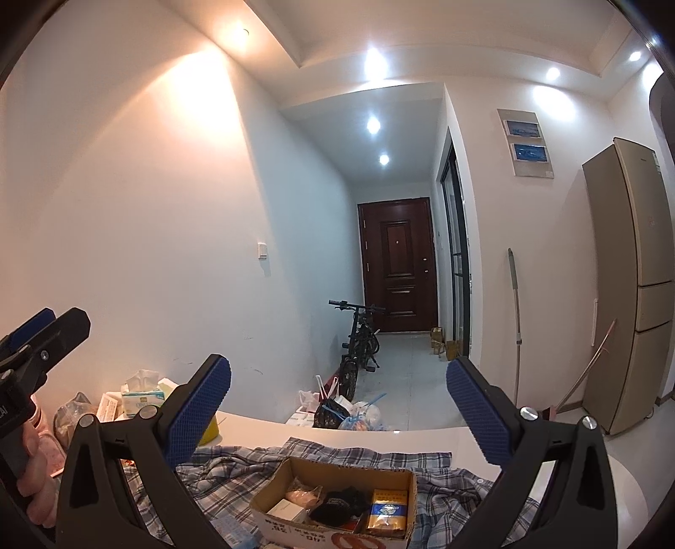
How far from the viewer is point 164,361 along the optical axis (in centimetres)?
75.6

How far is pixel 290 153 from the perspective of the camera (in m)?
1.855

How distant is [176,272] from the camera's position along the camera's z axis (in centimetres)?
85.9

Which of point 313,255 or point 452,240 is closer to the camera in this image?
point 313,255

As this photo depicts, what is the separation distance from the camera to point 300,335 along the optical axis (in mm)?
1914

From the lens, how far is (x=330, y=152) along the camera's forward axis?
2.705 metres

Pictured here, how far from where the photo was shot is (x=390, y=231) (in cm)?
409.8

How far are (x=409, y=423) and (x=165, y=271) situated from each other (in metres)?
1.793

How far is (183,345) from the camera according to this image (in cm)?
86.4

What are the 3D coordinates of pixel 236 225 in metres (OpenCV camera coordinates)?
(-0.512, -0.288, 1.237)

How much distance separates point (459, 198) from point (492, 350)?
1558 millimetres

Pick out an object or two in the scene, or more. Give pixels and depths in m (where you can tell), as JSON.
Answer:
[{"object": "cardboard box", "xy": [337, 502], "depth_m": 0.269}, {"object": "gold packet", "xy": [386, 512]}, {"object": "plaid cloth", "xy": [220, 472], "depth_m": 0.365}, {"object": "white bench", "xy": [270, 428], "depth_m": 0.587}]

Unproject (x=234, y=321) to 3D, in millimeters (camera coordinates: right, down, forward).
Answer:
(-498, 193, 1191)

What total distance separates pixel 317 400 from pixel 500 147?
2.127 m

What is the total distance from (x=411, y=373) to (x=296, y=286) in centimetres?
155.7

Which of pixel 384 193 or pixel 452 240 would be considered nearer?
pixel 452 240

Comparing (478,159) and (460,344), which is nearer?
(478,159)

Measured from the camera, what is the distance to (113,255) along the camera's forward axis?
0.585 metres
